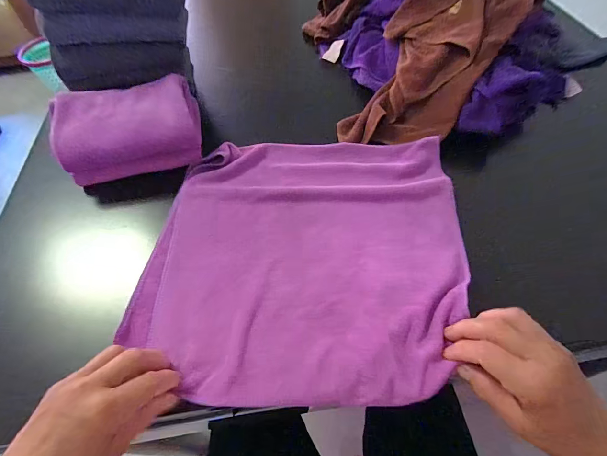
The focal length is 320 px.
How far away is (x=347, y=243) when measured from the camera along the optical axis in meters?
0.376

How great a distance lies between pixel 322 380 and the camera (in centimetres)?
28.9

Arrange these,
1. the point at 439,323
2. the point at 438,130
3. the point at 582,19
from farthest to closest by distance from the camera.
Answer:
the point at 582,19 → the point at 438,130 → the point at 439,323

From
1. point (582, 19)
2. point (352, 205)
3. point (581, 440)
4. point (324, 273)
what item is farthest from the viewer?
point (582, 19)

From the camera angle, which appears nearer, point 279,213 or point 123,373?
point 123,373

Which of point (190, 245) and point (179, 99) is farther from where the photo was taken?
point (179, 99)

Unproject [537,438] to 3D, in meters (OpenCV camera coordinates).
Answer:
(0.175, 0.158, 0.235)

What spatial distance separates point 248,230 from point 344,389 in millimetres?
204

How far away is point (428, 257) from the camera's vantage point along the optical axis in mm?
357

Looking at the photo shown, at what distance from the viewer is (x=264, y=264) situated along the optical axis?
0.360 m

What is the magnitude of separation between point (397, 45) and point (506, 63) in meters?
0.162

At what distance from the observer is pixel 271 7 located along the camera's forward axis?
2.462 feet

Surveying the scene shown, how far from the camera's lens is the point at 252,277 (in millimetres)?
348

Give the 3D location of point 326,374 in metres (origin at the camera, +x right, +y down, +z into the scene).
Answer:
(0.021, 0.135, 0.291)

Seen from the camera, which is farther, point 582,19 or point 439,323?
point 582,19

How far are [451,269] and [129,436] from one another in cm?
33.0

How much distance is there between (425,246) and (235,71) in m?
0.644

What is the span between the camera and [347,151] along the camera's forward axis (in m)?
0.466

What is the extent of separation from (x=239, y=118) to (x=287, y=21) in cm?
24.1

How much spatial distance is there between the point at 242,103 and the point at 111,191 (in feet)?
1.483

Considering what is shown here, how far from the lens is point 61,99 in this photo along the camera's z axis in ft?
1.415

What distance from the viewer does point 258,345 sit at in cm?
30.7

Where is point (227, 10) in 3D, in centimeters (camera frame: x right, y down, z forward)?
(-16.5, -47.0, 72.9)
